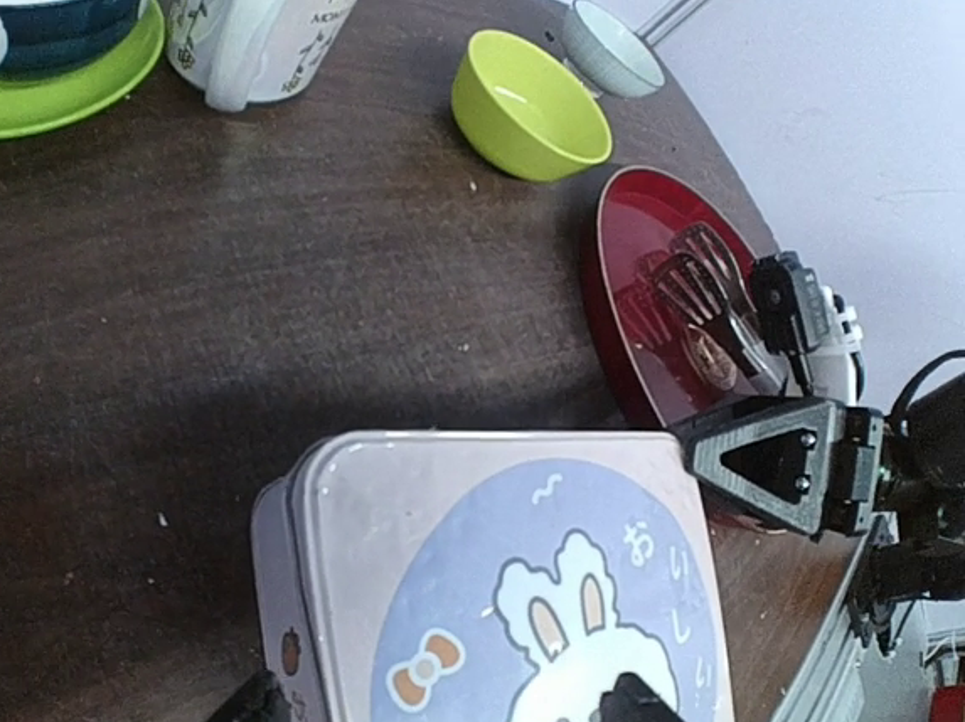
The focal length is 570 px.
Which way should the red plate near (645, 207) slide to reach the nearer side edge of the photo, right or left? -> right
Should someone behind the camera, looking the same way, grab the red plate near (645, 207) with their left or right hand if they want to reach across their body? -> left
